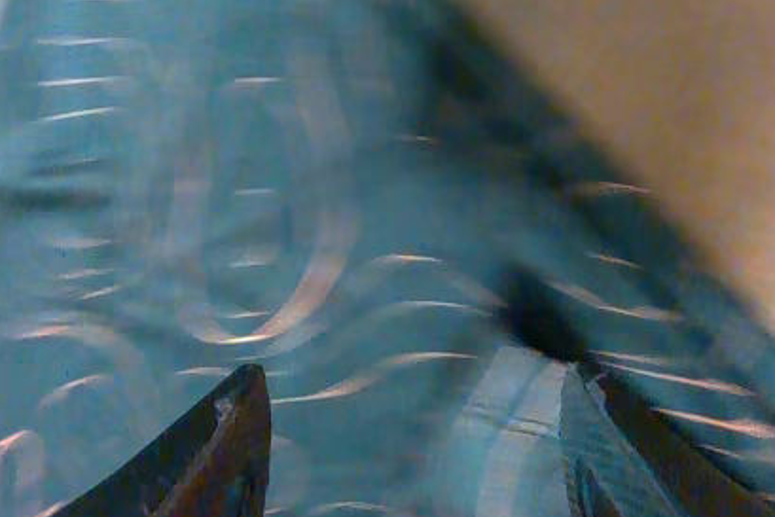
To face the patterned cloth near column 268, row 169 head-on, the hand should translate 4 cm left and 0 cm up.
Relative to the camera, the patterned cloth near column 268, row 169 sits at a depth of 18 cm.
